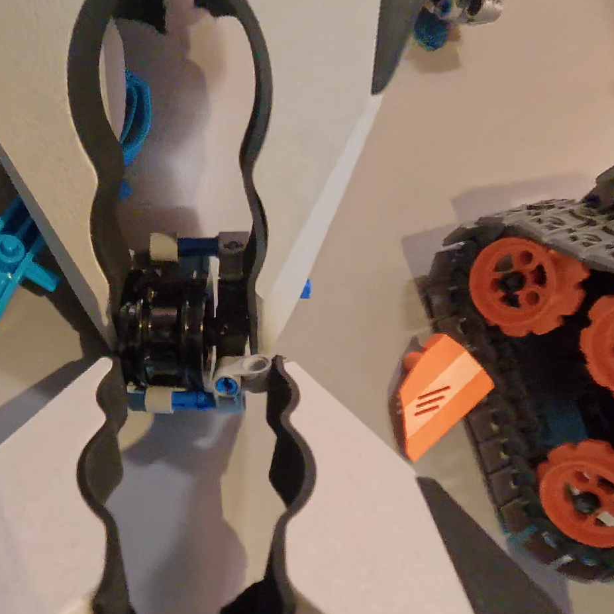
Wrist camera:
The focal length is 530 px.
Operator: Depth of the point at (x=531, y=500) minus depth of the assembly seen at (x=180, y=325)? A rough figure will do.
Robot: approx. 8cm
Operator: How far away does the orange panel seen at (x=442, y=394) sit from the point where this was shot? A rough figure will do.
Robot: approx. 19cm
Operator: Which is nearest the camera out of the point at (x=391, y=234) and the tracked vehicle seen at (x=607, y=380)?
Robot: the tracked vehicle seen at (x=607, y=380)
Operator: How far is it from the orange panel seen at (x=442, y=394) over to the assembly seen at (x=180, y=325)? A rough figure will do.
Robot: approx. 10cm
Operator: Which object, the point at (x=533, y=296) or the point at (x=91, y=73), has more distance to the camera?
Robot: the point at (x=533, y=296)
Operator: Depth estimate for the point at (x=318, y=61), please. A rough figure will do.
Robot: approx. 11cm
